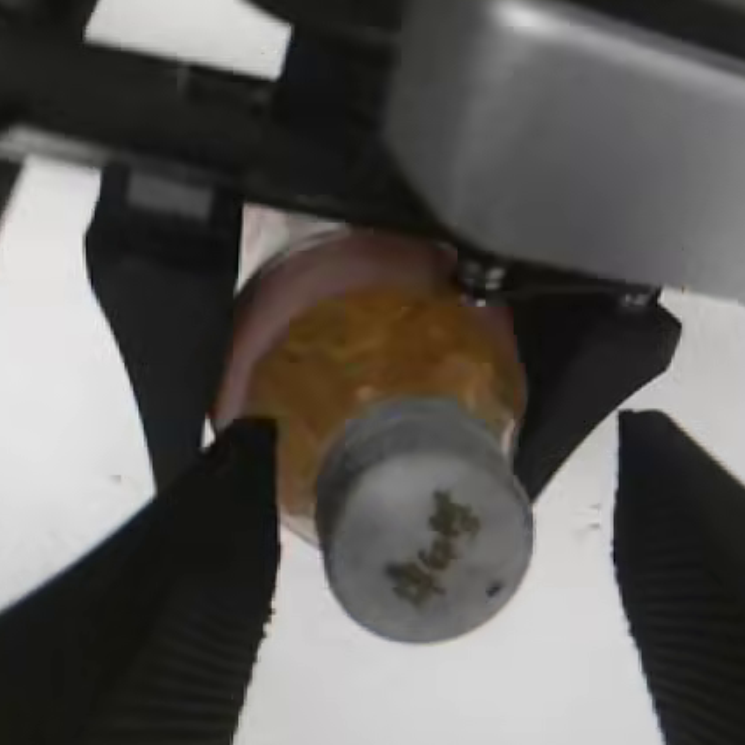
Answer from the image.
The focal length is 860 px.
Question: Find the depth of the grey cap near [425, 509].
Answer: 109 millimeters.

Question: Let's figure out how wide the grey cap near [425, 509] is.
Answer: 27 millimeters.

